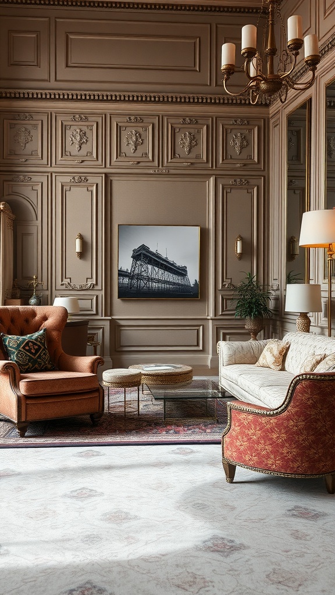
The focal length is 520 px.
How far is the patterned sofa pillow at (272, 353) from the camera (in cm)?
461.7
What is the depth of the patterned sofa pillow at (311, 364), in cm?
369.4
